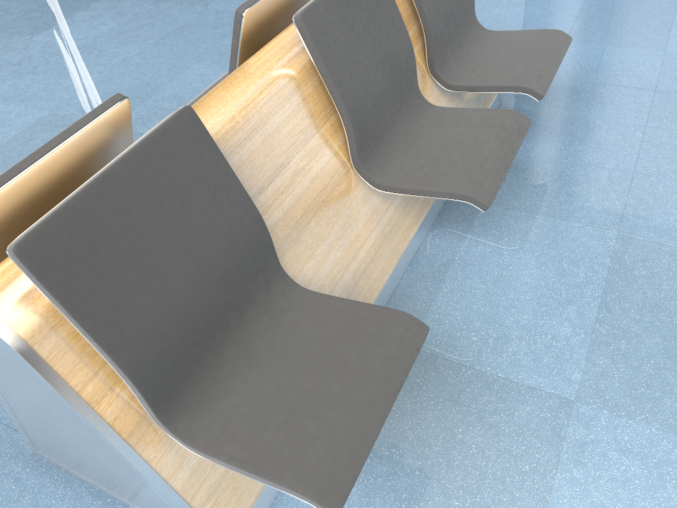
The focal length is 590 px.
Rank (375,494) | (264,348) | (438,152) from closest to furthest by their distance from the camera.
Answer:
1. (264,348)
2. (375,494)
3. (438,152)

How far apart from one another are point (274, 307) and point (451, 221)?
99cm

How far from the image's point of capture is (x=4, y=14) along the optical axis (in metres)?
4.55

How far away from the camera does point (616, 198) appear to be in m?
2.22

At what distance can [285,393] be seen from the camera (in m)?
1.30

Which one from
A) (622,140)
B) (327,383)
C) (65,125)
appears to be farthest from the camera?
(65,125)

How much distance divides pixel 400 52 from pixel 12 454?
1721mm

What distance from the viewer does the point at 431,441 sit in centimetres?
160

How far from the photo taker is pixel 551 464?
4.97ft

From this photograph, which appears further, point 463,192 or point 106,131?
point 463,192

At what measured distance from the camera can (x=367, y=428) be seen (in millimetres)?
1212

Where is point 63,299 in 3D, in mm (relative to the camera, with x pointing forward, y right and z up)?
(1033, -484, -80)

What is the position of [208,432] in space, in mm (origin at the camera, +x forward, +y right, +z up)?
(1262, -280, -383)

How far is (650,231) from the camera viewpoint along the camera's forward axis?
2.08m

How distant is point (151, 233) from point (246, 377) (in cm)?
40

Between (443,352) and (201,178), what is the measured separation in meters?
0.94

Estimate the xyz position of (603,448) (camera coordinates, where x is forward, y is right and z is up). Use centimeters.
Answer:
(153, 69, -51)

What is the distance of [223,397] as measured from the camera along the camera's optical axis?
4.32 ft

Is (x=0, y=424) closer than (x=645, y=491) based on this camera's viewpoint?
No

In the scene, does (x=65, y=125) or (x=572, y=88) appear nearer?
(x=572, y=88)

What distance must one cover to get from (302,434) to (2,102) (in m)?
3.18

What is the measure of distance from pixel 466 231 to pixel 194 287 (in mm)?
1231

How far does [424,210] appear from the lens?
219cm
